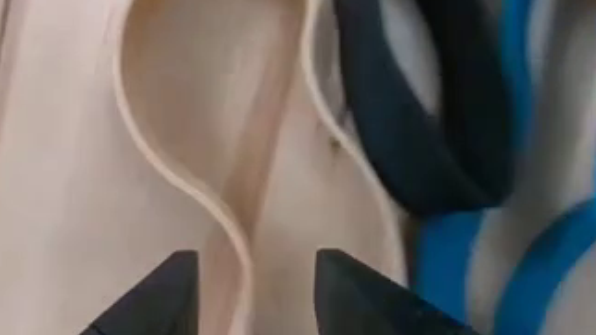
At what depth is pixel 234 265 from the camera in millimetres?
129

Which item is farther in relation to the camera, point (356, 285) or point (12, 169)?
point (12, 169)

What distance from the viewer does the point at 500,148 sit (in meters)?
0.112

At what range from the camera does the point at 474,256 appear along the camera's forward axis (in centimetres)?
13.2

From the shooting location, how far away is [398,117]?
10.7 centimetres

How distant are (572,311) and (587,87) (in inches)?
1.81

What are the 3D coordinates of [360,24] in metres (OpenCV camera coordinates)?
(0.010, -0.025, 0.108)

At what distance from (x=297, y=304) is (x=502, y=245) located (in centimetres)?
4.4

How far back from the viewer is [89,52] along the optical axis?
126 millimetres

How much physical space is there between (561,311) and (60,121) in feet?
0.372

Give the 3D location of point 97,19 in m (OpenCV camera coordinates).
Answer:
(-0.044, -0.032, 0.126)

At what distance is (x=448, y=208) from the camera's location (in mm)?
112

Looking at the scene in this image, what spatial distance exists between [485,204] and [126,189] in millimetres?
72

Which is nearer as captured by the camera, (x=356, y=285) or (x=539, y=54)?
(x=356, y=285)

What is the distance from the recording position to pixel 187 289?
0.282 feet

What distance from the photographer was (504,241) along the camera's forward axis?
0.132 m

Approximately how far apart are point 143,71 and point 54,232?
4.1cm

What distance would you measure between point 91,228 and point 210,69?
0.142ft

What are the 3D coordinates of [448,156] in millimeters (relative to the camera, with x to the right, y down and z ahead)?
(25, -2, 105)

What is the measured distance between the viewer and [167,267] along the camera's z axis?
3.71 inches
